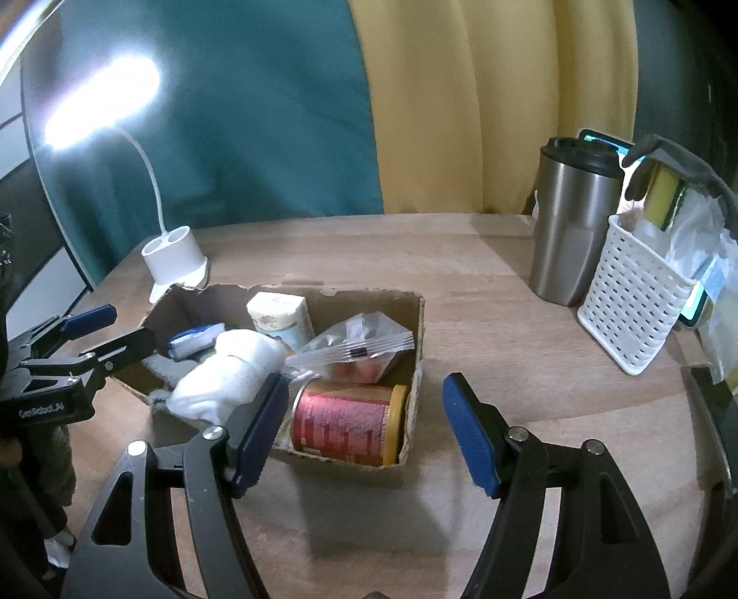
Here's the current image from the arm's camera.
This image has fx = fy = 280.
What's the depth of the surface at (532, 341) in this frame?
a: 3.9 in b: 6.0 in c: 9.2 in d: 2.5 in
c: 9.2 in
What is the depth value of the surface at (448, 229)?
a: 15.9 in b: 11.1 in c: 32.3 in d: 22.6 in
a: 15.9 in
Is the gap between the camera and the surface at (423, 455) smaller than 10 in?
a: No b: Yes
b: Yes
Which of these is closer to the viewer: the red can at (346, 429) or the blue tissue pack at (194, 341)?
a: the blue tissue pack b: the red can
b: the red can
Distance between the surface at (448, 229) and the red can at (346, 429) please
a: 13.4 in b: 27.5 in
a: 13.4 in
Not the pixel distance, the real one: how far is the surface at (601, 293) from the blue tissue pack at (194, 341)?
a: 149.8 in b: 68.7 in c: 14.5 in d: 31.5 in
c: 14.5 in
Let me know the depth of the surface at (601, 293).
a: 7.8 in b: 13.6 in
a: 7.8 in
